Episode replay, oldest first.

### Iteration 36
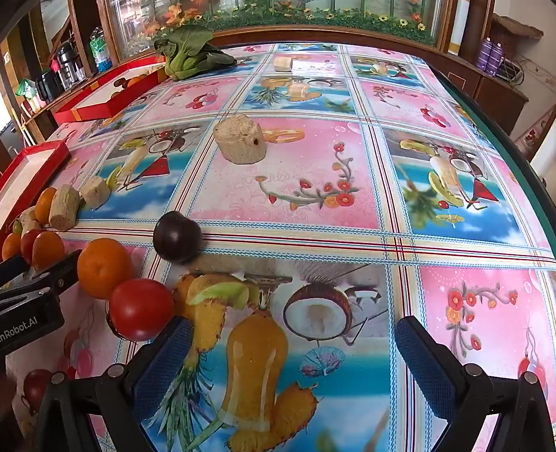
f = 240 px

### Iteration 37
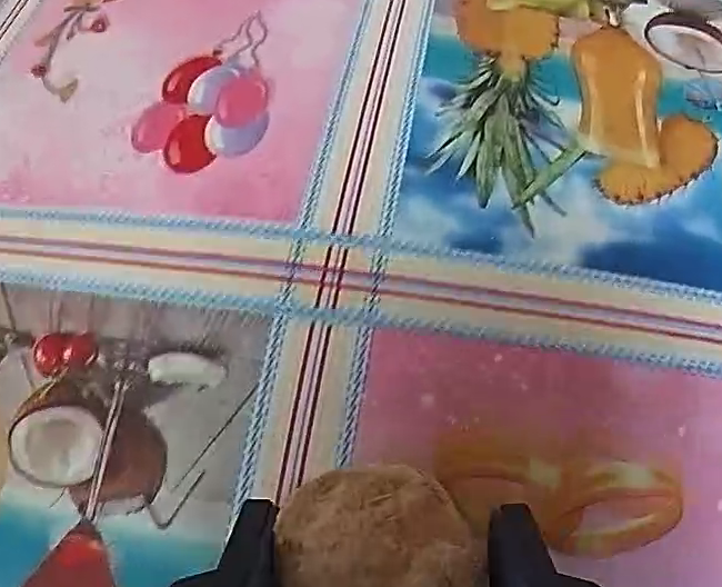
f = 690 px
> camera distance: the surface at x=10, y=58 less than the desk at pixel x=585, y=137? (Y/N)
N
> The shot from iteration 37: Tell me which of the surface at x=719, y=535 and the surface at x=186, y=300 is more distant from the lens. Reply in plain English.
That would be the surface at x=186, y=300.
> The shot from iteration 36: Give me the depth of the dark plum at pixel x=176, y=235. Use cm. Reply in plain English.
Roughly 12.0 cm from the viewpoint.
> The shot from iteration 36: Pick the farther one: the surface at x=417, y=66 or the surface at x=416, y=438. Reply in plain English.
That's the surface at x=417, y=66.
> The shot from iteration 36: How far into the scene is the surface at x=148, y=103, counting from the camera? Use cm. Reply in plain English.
I'd estimate 30.3 cm.
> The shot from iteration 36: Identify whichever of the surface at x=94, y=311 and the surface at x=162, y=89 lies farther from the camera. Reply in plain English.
The surface at x=162, y=89 sits farther back.
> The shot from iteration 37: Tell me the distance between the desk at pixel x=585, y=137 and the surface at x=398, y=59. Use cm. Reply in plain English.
Estimated: 5.9 cm.
